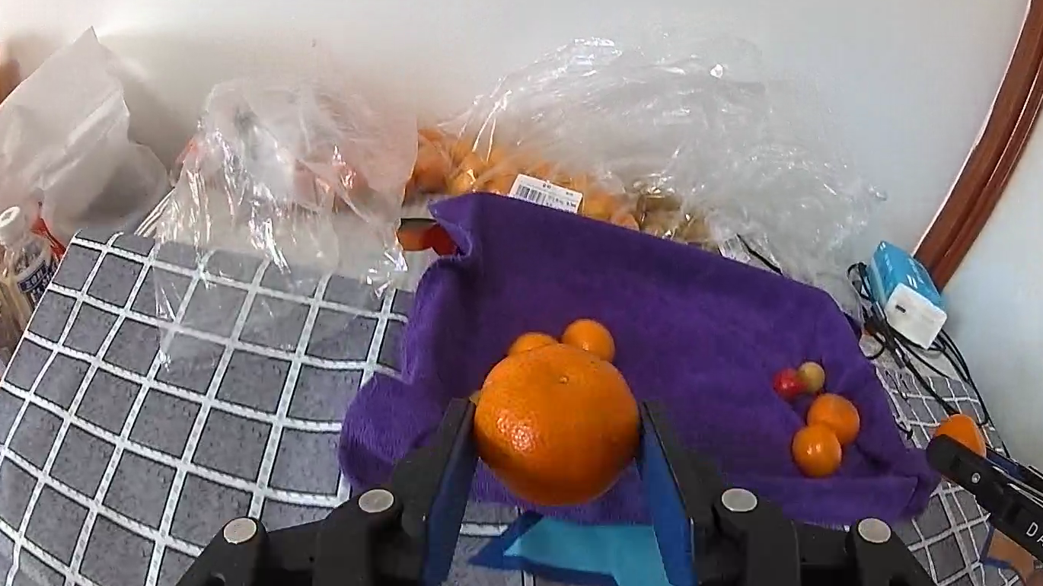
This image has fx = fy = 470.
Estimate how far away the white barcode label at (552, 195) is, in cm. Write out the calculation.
Actual span ≈ 6.0 cm
Opposite edges: (511, 184), (583, 203)
Apparent span = √((583 - 511)² + (203 - 184)²) = 74 px
Distance = focal length × actual span / apparent span = 470 × 6.0 / 74 = 38.1 cm
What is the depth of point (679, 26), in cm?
38.8
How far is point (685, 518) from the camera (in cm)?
7.1
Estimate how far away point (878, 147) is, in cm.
47.6
